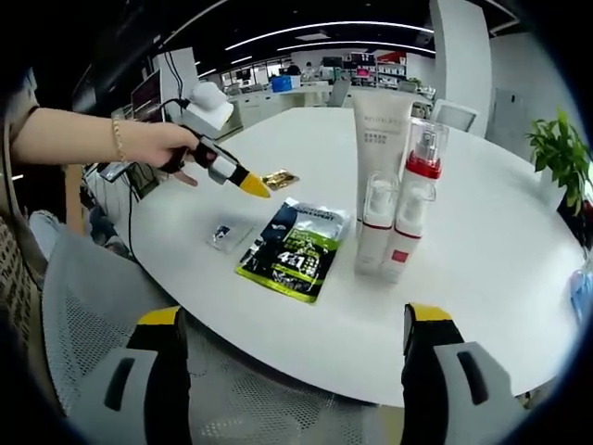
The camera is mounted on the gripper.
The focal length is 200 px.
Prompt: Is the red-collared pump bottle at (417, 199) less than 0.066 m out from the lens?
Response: no

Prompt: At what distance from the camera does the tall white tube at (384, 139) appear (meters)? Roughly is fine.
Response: approximately 0.16 m

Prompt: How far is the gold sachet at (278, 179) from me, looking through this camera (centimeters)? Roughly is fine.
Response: approximately 40 cm

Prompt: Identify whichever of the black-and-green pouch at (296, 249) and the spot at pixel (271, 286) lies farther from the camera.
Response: the black-and-green pouch at (296, 249)

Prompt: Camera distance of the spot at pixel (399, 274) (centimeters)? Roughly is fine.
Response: approximately 19 cm

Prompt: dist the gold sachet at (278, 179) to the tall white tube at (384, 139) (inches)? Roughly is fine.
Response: approximately 11 in

